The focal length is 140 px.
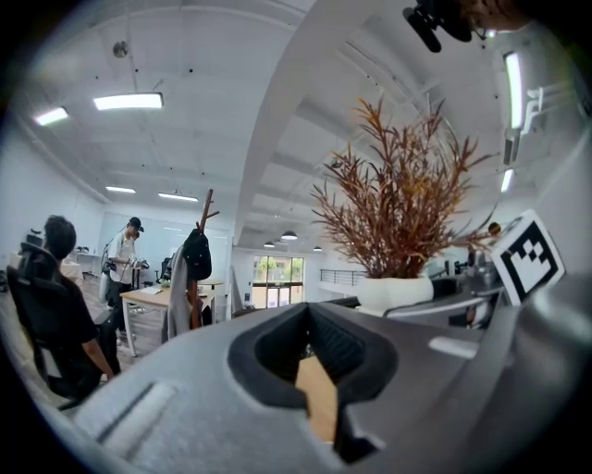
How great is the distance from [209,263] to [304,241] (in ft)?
18.590

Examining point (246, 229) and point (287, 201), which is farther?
point (246, 229)

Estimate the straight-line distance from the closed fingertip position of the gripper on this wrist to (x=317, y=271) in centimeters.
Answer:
637.1

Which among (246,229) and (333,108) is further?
(246,229)

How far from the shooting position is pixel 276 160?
283.8cm

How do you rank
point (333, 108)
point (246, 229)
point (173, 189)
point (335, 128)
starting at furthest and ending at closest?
point (246, 229) > point (173, 189) > point (335, 128) > point (333, 108)

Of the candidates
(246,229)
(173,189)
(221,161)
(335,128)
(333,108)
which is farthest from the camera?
(246,229)

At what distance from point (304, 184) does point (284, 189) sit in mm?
653

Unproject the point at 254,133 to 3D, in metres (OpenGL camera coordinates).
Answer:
(-0.312, 0.722, -0.835)

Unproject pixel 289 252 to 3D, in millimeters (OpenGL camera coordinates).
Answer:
(-432, -747, -6068)

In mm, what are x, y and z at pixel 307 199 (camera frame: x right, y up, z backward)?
(287, 1188, -4511)

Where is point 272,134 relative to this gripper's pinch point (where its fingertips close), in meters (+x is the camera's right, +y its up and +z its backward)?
(-0.198, 0.776, -0.752)

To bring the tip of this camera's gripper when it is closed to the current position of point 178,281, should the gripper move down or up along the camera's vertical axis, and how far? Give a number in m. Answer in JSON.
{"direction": "down", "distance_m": 0.212}

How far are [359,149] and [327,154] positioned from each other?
72.0 centimetres

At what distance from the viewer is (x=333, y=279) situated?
234.43 inches

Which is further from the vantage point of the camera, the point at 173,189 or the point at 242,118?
the point at 173,189

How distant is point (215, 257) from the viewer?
160.57 inches

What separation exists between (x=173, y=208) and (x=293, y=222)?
4.502 m

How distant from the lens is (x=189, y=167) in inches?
112.76

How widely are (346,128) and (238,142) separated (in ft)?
6.850

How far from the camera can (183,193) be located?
3.658 meters

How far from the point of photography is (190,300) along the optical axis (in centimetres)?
65.2

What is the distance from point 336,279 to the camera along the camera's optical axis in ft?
19.334

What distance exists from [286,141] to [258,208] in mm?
2876

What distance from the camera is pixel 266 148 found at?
3.257 feet

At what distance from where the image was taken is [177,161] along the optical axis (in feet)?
8.484

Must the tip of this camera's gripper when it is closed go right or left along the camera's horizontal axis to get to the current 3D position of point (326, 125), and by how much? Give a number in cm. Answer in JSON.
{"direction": "right", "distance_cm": 45.1}
